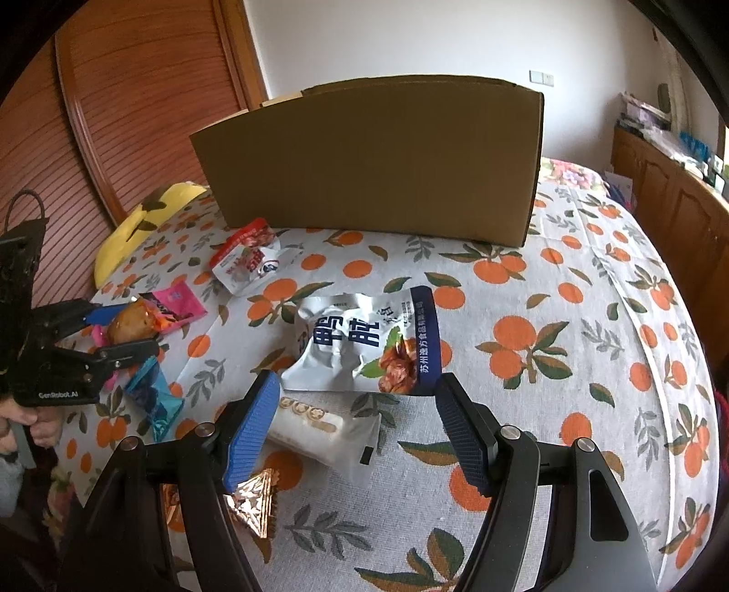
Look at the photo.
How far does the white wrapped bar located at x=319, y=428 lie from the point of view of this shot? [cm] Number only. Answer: 11.2
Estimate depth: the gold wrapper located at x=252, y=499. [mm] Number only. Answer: 97
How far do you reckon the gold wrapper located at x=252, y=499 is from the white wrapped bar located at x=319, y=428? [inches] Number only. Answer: 1.9
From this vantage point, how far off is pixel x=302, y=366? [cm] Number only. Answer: 13.9
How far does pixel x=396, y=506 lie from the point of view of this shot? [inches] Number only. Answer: 3.7
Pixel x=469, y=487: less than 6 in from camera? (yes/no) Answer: yes
